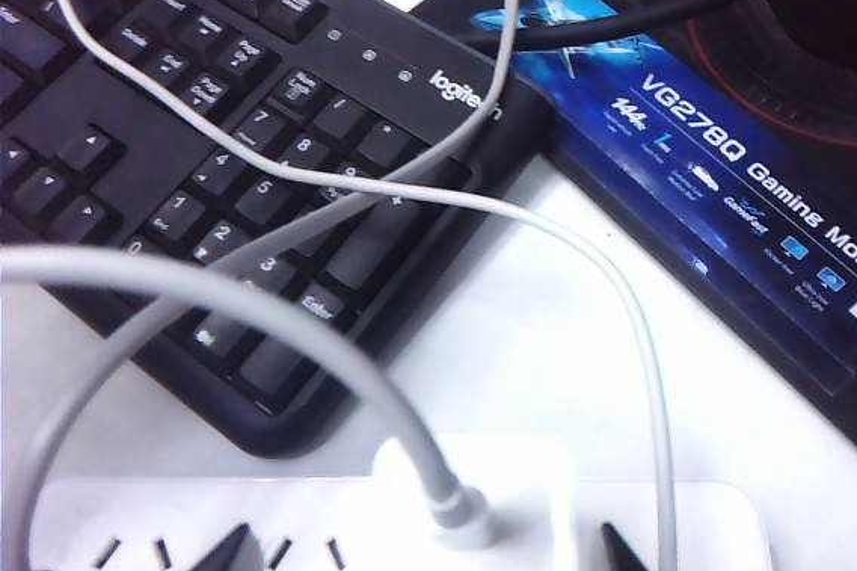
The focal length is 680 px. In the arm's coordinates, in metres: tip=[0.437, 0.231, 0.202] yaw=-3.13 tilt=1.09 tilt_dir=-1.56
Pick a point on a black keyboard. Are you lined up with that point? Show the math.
Black keyboard: at (320, 74)
Going straight down, the gripper lands at: (427, 536)
Gap right in the picture ≈ -0.053 m
Gap up in the picture ≈ 0.161 m
Picture right, in the arm's axes = (cos(yaw), sin(yaw)) = (cos(-3.13), sin(-3.13)) = (-1.000, -0.012)
Picture up, in the arm's axes = (-sin(yaw), cos(yaw)) = (0.012, -1.000)
Move = gap right * picture right + gap up * picture up = -0.053 * (-1.000, -0.012) + 0.161 * (0.012, -1.000) = (0.055, -0.160) m
Goal = tip + move = (0.437, 0.231) + (0.055, -0.160) = (0.492, 0.071) m
Length of the move = sqrt(0.055^2 + (-0.160)^2) = 0.169 m
Lined up (within 0.02 m)? 0.169 >= 0.02, so no
